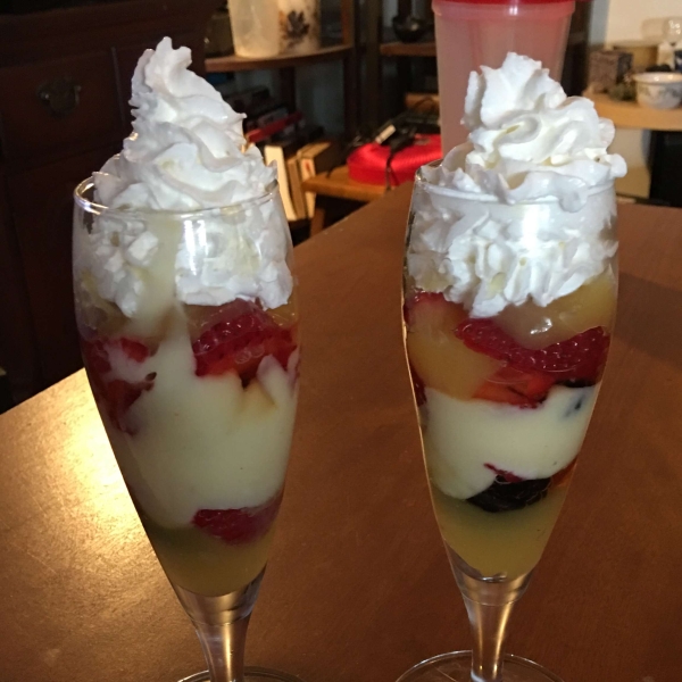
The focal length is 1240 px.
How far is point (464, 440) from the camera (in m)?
0.391
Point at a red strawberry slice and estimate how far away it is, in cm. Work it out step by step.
Location: (543, 359)
Edges: (457, 335), (605, 362)
Size in the image = √((605 − 457)² + (362 − 335)²) = 150 px
Actual size ≈ 4.6 cm
Distance from the camera = focal length × actual size / size in the image = 1240 × 4.6 / 150 = 38.0 cm
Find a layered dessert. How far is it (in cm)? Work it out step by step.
Location: (192, 325)
Edges: (165, 39), (215, 593)
Size in the image = √((215 − 165)² + (593 − 39)²) = 556 px
Actual size ≈ 16.9 cm
Distance from the camera = focal length × actual size / size in the image = 1240 × 16.9 / 556 = 37.7 cm
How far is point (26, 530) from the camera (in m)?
0.508
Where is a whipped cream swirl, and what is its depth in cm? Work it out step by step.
Location: (185, 181)
Edges: (163, 40), (201, 304)
Size in the image = √((201 − 163)² + (304 − 40)²) = 267 px
Actual size ≈ 8.0 cm
Distance from the camera = focal length × actual size / size in the image = 1240 × 8.0 / 267 = 37.2 cm
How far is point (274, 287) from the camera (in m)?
0.377
